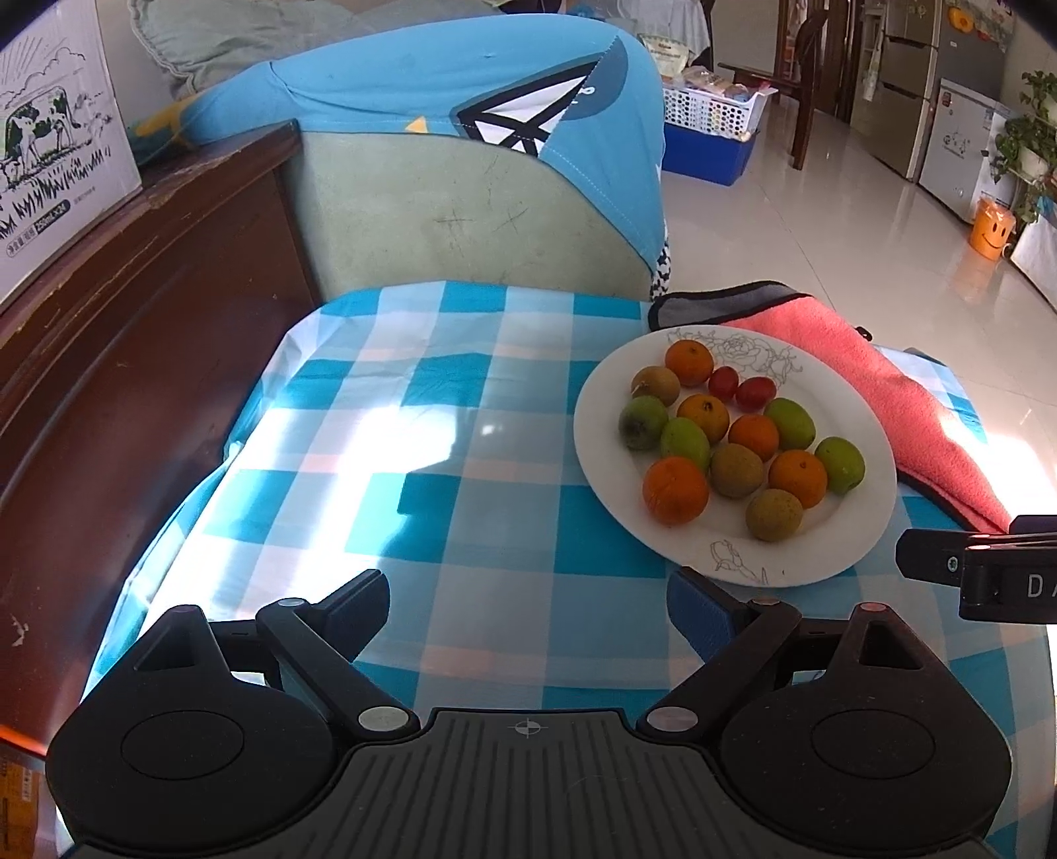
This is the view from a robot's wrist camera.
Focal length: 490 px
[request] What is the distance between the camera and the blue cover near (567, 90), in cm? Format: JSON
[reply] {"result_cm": 27.7}
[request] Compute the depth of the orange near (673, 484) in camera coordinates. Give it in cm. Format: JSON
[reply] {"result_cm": 22.6}
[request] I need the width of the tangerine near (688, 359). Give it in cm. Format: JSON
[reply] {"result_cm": 3.1}
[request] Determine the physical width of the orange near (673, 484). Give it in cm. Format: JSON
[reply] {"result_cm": 3.1}
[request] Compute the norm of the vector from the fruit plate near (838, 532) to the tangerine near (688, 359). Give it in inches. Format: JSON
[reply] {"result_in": 5.5}
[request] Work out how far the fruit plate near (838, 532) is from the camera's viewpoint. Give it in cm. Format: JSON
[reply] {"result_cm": 22.5}
